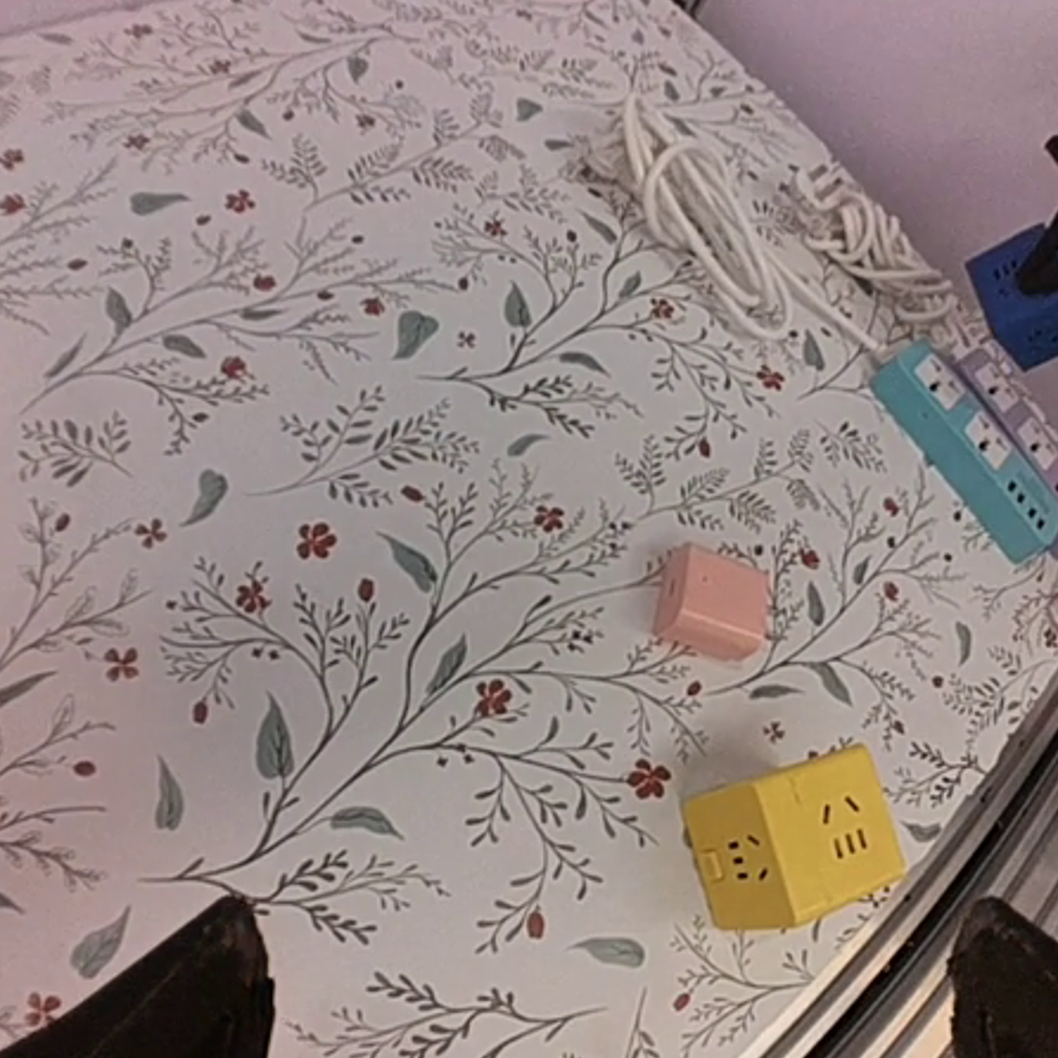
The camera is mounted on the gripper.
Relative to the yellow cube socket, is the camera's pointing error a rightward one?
No.
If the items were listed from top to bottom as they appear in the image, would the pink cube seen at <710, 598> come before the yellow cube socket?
Yes.
